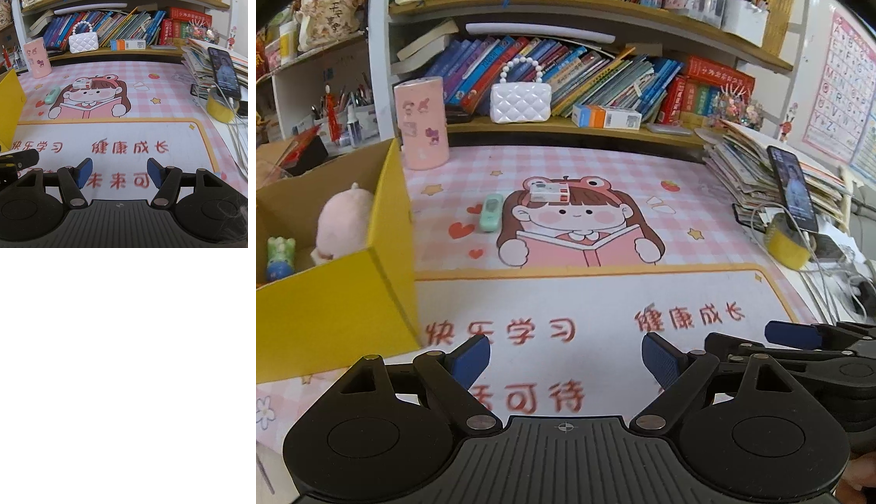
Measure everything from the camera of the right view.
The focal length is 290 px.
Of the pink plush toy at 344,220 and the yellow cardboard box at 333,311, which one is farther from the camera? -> The pink plush toy
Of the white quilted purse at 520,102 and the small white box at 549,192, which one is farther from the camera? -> The white quilted purse
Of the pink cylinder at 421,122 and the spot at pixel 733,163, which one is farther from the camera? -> The spot at pixel 733,163
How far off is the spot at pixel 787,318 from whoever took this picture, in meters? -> 0.287 m
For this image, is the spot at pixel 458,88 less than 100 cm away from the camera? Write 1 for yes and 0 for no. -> 1
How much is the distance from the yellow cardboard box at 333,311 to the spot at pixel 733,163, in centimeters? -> 62.5 cm
